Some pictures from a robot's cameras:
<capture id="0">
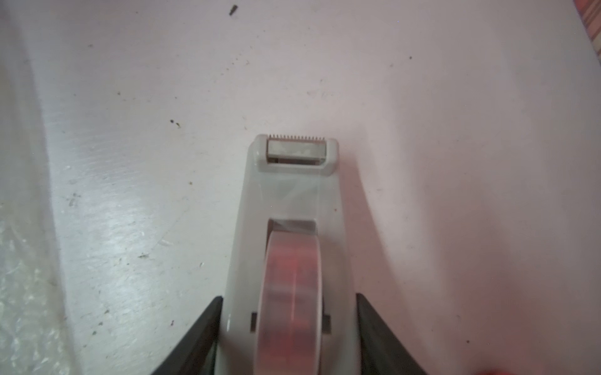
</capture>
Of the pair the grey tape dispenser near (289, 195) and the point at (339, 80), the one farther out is the point at (339, 80).
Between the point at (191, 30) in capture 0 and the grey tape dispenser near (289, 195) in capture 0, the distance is 12.8 cm.
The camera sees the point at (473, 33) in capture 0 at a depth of 16.2 cm.
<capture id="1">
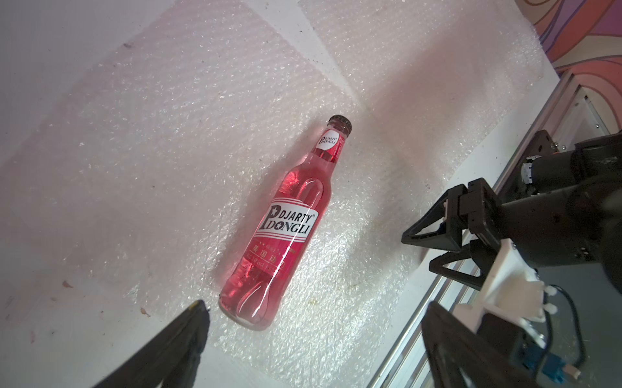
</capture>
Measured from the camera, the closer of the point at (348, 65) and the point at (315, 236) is the point at (315, 236).
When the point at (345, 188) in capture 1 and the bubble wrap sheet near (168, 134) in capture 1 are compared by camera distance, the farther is the point at (345, 188) in capture 1.
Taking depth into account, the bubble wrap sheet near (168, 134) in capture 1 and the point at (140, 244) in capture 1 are 10.1 cm apart.
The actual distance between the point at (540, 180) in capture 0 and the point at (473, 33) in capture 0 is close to 11.3 cm.
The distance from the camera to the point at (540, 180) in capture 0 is 15.0 cm.
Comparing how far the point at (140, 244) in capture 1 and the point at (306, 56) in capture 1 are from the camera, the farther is the point at (306, 56) in capture 1.
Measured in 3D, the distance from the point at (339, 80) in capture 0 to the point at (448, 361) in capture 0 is 18.1 cm.
